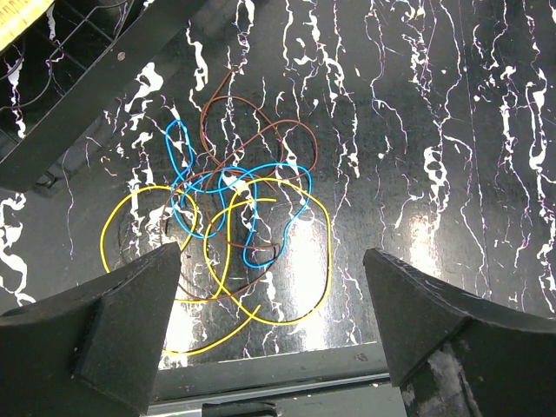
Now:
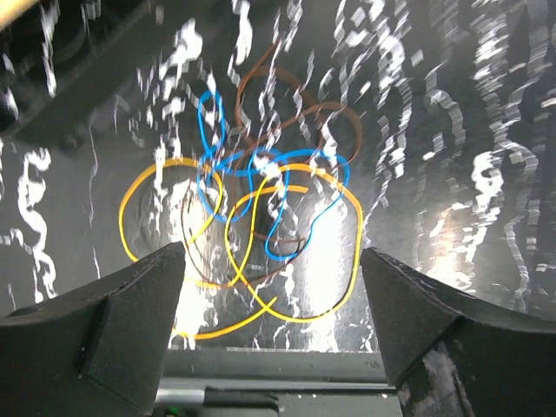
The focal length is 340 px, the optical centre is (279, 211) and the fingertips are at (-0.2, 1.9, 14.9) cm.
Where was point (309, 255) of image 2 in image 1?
[285, 260]
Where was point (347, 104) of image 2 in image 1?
[300, 120]
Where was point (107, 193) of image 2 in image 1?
[85, 226]
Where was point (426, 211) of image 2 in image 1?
[386, 206]
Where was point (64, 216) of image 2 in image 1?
[44, 255]
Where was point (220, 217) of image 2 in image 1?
[197, 235]
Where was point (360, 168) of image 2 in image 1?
[320, 175]
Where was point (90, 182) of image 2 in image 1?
[68, 218]
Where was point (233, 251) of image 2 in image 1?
[214, 265]
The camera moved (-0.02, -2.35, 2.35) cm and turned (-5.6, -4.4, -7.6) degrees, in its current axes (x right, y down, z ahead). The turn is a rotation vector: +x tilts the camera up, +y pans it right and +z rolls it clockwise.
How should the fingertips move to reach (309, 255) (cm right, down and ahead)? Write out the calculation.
Match in image 1: (285, 260)
Lens distortion: small
With the camera's turn undone = (285, 260) rotated by (5.6, 4.4, 7.6) degrees = (307, 229)
Parallax in y = 229 - 255 = -26 px
Pixels from centre = 229 - 211 = 18 px
Depth = (focal length * move down - pixels from centre * move ahead) / parallax = (340 * (-2.35) - 18 * 2.35) / (-26) = (-799 - 42.3) / (-26) = -841.3 / (-26) = 32.4 cm
Right of the camera = (x - centre x) * depth / focal length = (309 - 279) * 32.4 / 340 = 2.9 cm
Down from the camera = (y - centre y) * depth / focal length = (255 - 211) * 32.4 / 340 = 4.2 cm
From the fingertips = (right, down, depth) - fingertips = (2.9, 4.2, 32.4) - (-0.2, 1.9, 14.9) = (3.1, 2.3, 17.5) cm
If I closed now, would that point be between the fingertips? no
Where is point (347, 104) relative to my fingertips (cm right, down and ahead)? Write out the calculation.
Match in image 1: (300, 120)
Lens distortion: small
With the camera's turn undone = (300, 120) rotated by (5.6, 4.4, 7.6) degrees = (342, 88)
Parallax in y = 88 - 104 = -16 px
Pixels from centre = 88 - 211 = -123 px
Depth = (focal length * move down - pixels from centre * move ahead) / parallax = (340 * (-2.35) - (-123) * 2.35) / (-16) = (-799 - (-289.05)) / (-16) = -509.95 / (-16) = 31.9 cm
Right of the camera = (x - centre x) * depth / focal length = (347 - 279) * 31.9 / 340 = 6.4 cm
Down from the camera = (y - centre y) * depth / focal length = (104 - 211) * 31.9 / 340 = -10.0 cm
From the fingertips = (right, down, depth) - fingertips = (6.4, -10.0, 31.9) - (-0.2, 1.9, 14.9) = (6.6, -11.9, 17.0) cm
If I closed now, would that point be between the fingertips? no
